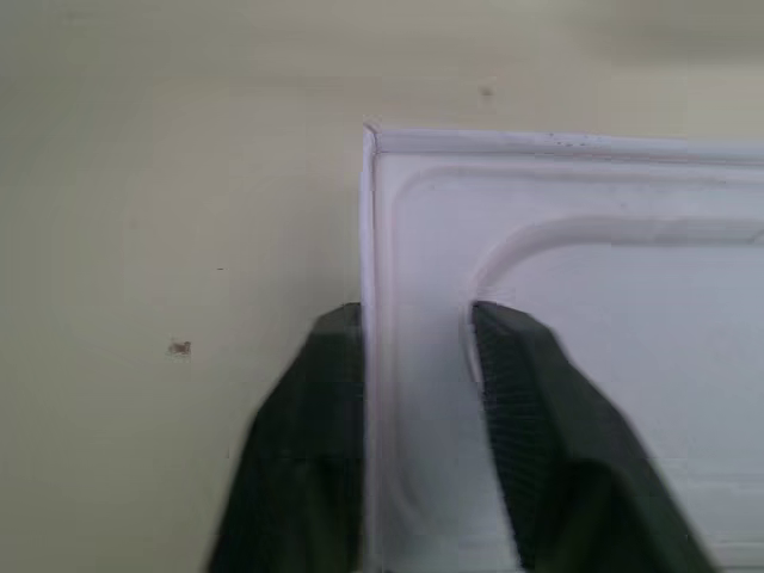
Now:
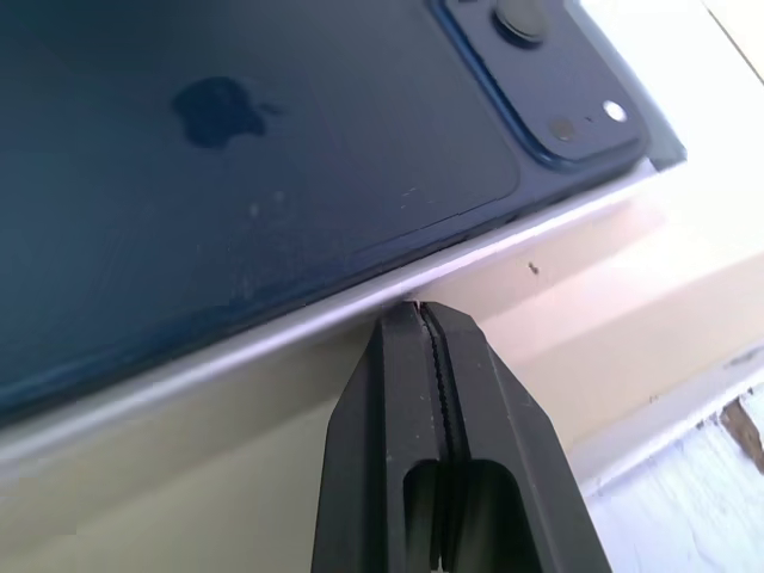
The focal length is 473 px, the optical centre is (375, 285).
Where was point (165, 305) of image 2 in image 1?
out of view
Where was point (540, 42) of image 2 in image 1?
out of view
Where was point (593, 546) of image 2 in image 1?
on the gripper
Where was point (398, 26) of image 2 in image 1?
out of view
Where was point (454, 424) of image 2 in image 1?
on the gripper
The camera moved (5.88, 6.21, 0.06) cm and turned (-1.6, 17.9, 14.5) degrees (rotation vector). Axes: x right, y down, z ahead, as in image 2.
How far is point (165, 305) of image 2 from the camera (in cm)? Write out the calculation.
Match in image 1: out of view, so can't triangulate
Depth by eye ~ 7.2 cm
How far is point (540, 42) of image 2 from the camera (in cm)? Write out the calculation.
Match in image 1: out of view, so can't triangulate
Depth by eye ~ 11.1 cm
